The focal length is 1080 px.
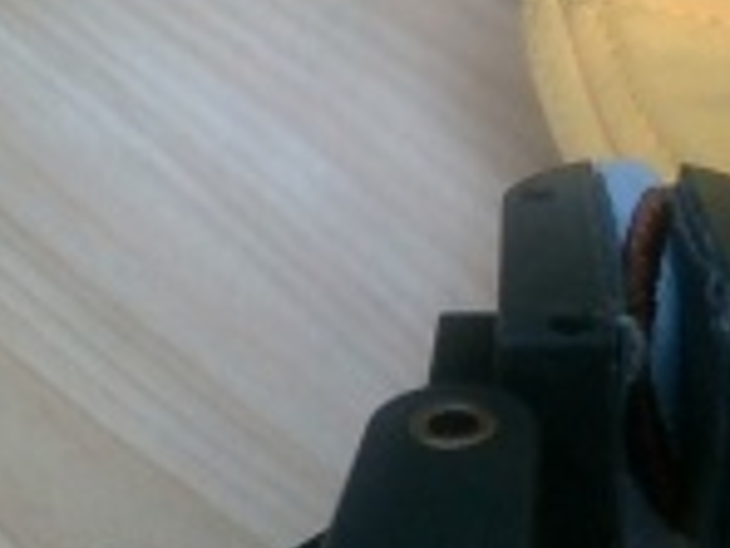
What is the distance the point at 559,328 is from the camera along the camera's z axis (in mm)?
81

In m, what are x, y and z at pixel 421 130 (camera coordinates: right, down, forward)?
(0.012, -0.029, 0.218)

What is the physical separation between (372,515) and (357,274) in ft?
0.45

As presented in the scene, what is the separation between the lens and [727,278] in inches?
3.27

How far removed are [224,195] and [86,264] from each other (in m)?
0.03

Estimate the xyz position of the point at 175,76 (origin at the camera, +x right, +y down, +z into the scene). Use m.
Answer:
(-0.037, -0.040, 0.222)

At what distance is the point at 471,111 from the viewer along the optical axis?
0.22 metres

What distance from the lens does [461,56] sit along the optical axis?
0.23 meters

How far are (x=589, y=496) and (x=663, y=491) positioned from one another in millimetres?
13

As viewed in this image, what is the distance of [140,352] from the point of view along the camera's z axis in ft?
0.63

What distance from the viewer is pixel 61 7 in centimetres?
23.0

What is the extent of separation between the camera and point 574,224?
9.5 cm

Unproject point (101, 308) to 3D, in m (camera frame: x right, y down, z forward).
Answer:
(-0.045, 0.006, 0.196)

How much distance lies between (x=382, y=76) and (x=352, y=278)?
0.160ft

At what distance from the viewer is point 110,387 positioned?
0.19 metres

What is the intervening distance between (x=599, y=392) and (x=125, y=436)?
0.398ft

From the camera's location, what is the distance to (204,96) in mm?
220
